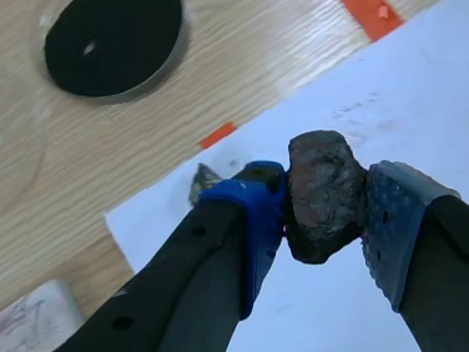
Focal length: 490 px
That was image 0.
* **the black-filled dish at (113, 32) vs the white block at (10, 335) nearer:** white block
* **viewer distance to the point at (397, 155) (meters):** 0.231
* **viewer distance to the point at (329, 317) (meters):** 0.219
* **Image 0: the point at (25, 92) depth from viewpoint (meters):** 0.278
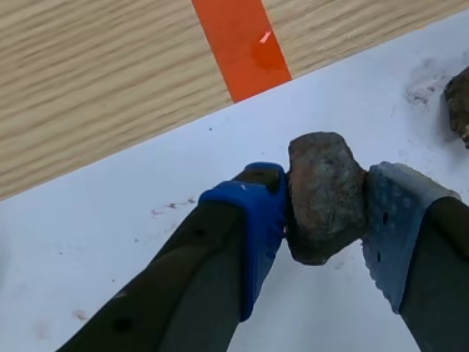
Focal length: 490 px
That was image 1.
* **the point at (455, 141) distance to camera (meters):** 0.160
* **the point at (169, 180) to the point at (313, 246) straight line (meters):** 0.053
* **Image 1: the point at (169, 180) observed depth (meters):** 0.158
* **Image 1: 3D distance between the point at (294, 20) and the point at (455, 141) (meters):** 0.067
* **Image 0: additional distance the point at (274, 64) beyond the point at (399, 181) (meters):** 0.141
